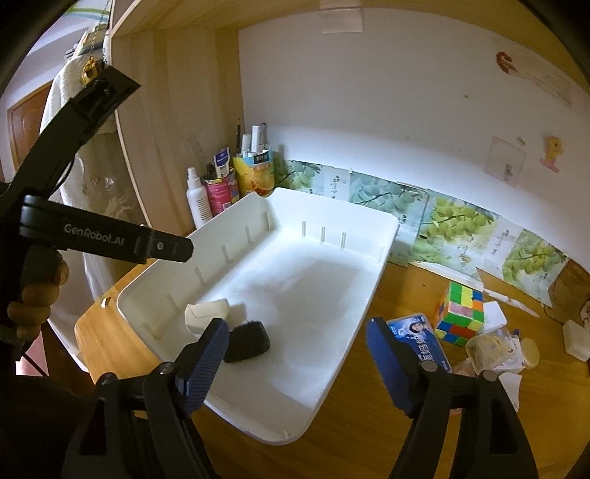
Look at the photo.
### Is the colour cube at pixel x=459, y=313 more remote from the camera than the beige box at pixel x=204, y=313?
No.

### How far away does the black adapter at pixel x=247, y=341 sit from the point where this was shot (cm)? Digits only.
23.4

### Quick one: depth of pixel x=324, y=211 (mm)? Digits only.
358

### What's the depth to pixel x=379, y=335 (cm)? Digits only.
9.7

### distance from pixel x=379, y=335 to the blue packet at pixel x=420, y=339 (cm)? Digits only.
16.1

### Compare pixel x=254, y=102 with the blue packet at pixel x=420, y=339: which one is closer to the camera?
blue packet at pixel x=420, y=339

